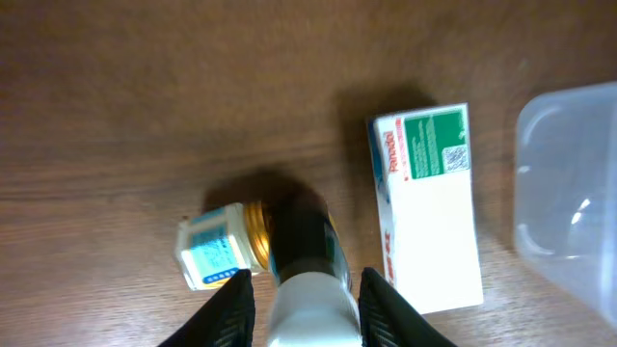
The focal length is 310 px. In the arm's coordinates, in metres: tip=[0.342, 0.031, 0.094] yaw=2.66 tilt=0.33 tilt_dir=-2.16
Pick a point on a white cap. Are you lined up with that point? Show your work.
White cap: pixel (313, 317)
Spot straight below the gripper: (306, 284)
Error right in the image ≈ 0.001 m
Error up in the image ≈ -0.005 m
Image right, in the arm's axes = (cos(yaw), sin(yaw)) = (cos(2.66), sin(2.66)) = (-0.886, 0.463)
Image up, in the arm's axes = (-sin(yaw), cos(yaw)) = (-0.463, -0.886)
Move = error right * image right + error up * image up = 0.001 * (-0.886, 0.463) + (-0.005) * (-0.463, -0.886) = (0.001, 0.005) m
New position = tip + move = (0.342, 0.031) + (0.001, 0.005) = (0.343, 0.036) m
Distance to move = sqrt(0.001^2 + 0.005^2) = 0.005 m
Lined up (within 0.02 m)? 0.005 < 0.02, so yes
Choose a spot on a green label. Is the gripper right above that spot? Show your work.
Green label: pixel (436, 131)
Spot straight below the gripper: (306, 284)
Error right in the image ≈ 0.071 m
Error up in the image ≈ 0.047 m
Image right, in the arm's axes = (cos(yaw), sin(yaw)) = (cos(2.66), sin(2.66)) = (-0.886, 0.463)
Image up, in the arm's axes = (-sin(yaw), cos(yaw)) = (-0.463, -0.886)
Move = error right * image right + error up * image up = 0.071 * (-0.886, 0.463) + 0.047 * (-0.463, -0.886) = (-0.085, -0.009) m
New position = tip + move = (0.342, 0.031) + (-0.085, -0.009) = (0.257, 0.022) m
Distance to move = sqrt((-0.085)^2 + (-0.009)^2) = 0.085 m
Lined up (within 0.02 m)? 0.085 >= 0.02, so no
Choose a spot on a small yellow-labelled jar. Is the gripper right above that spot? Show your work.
Small yellow-labelled jar: pixel (224, 245)
Spot straight below the gripper: (306, 284)
Error right in the image ≈ -0.041 m
Error up in the image ≈ -0.011 m (measured parallel to the ground, though from here the point appears above the landing spot)
Image right, in the arm's axes = (cos(yaw), sin(yaw)) = (cos(2.66), sin(2.66)) = (-0.886, 0.463)
Image up, in the arm's axes = (-sin(yaw), cos(yaw)) = (-0.463, -0.886)
Move = error right * image right + error up * image up = -0.041 * (-0.886, 0.463) + (-0.011) * (-0.463, -0.886) = (0.041, -0.009) m
New position = tip + move = (0.342, 0.031) + (0.041, -0.009) = (0.383, 0.022) m
Distance to move = sqrt(0.041^2 + (-0.009)^2) = 0.042 m
Lined up (within 0.02 m)? 0.042 >= 0.02, so no
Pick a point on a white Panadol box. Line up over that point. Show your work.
White Panadol box: pixel (420, 152)
Spot straight below the gripper: (306, 284)
Error right in the image ≈ 0.063 m
Error up in the image ≈ 0.036 m
Image right, in the arm's axes = (cos(yaw), sin(yaw)) = (cos(2.66), sin(2.66)) = (-0.886, 0.463)
Image up, in the arm's axes = (-sin(yaw), cos(yaw)) = (-0.463, -0.886)
Move = error right * image right + error up * image up = 0.063 * (-0.886, 0.463) + 0.036 * (-0.463, -0.886) = (-0.072, -0.003) m
New position = tip + move = (0.342, 0.031) + (-0.072, -0.003) = (0.270, 0.028) m
Distance to move = sqrt((-0.072)^2 + (-0.003)^2) = 0.072 m
Lined up already (within 0.02 m)? 0.072 >= 0.02, so no
